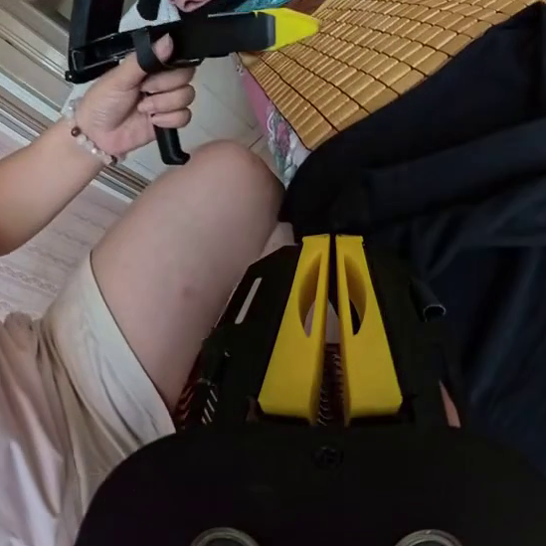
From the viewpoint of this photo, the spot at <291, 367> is 3 in away.
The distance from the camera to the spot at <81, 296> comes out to 14 in.
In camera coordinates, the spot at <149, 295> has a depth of 13 in.
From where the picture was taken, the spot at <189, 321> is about 14 in away.
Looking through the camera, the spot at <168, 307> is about 13 in away.
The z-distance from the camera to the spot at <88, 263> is 14 in.
